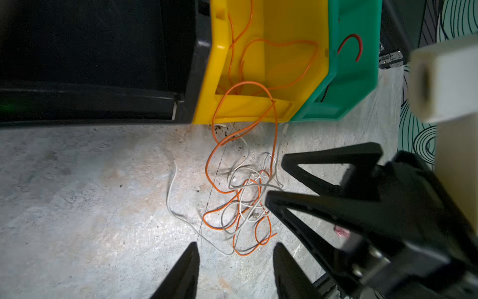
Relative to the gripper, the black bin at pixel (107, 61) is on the left.
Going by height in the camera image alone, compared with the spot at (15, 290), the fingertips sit higher.
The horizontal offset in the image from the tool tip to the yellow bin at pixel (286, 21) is 5.8 centimetres right.
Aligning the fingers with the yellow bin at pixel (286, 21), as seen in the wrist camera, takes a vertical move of 12.6 centimetres up.
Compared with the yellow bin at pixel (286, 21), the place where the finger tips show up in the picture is lower.
